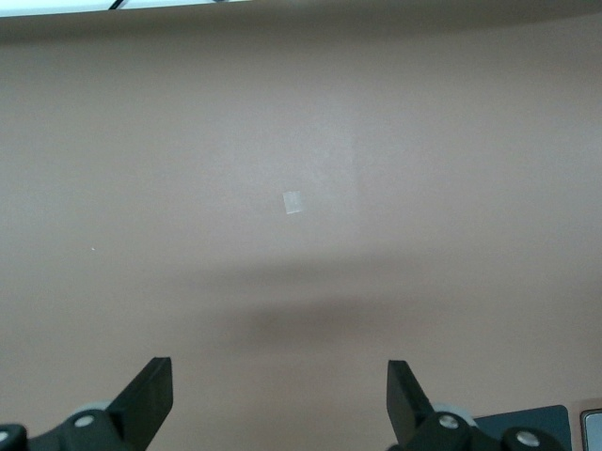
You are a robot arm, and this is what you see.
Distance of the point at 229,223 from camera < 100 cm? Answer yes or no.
Yes.
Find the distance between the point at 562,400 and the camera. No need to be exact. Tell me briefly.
That's 54 cm.
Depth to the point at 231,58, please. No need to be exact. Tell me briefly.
Approximately 50 cm.
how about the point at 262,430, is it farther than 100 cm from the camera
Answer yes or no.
No.
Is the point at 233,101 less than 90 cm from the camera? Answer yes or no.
Yes.
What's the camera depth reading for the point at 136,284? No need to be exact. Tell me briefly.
Approximately 52 cm.
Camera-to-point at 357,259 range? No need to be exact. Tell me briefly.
Depth: 52 cm.
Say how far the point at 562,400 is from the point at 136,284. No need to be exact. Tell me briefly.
It's about 65 cm.
